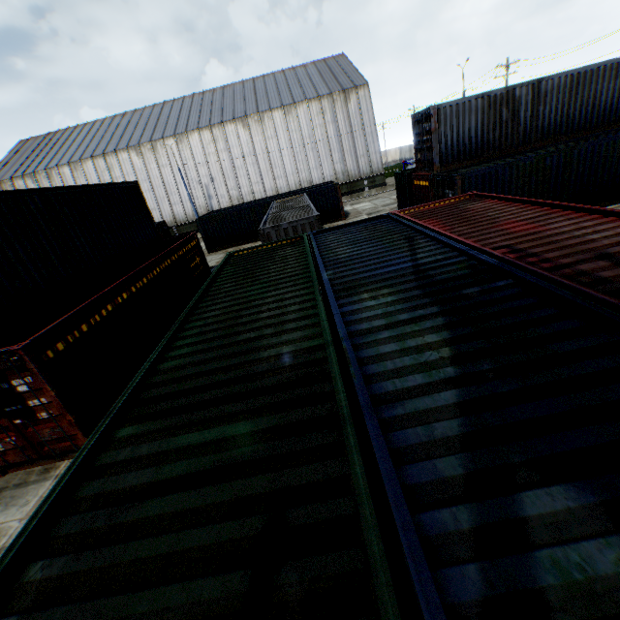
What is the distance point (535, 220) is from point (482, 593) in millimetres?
6633

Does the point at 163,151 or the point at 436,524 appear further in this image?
the point at 163,151

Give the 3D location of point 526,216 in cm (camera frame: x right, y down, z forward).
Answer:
(449, -194, 643)

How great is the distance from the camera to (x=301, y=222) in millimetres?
12617

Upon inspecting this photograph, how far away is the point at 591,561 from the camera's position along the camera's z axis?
148cm

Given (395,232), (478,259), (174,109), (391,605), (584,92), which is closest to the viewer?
(391,605)

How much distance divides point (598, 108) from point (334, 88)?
28.5m

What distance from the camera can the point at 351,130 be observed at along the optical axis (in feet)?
119

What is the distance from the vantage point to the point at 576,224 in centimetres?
546

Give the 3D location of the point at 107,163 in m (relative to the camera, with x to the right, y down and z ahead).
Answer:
(-24.02, -17.37, 36.69)

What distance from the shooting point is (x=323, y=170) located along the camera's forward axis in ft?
121

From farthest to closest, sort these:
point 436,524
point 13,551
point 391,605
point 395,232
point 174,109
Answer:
point 174,109, point 395,232, point 13,551, point 436,524, point 391,605

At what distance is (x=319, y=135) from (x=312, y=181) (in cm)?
517

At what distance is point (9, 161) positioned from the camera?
4041 centimetres

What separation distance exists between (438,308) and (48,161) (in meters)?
51.4

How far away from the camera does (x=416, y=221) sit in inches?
305

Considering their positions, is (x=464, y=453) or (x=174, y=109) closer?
(x=464, y=453)

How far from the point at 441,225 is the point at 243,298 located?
4922 millimetres

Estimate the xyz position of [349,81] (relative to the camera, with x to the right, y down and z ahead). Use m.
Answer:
(4.62, -26.84, 36.47)

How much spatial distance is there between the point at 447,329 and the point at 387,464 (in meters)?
1.94

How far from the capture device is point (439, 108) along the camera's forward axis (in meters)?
14.6

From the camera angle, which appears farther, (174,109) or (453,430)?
(174,109)

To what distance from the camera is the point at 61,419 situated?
6.85 m
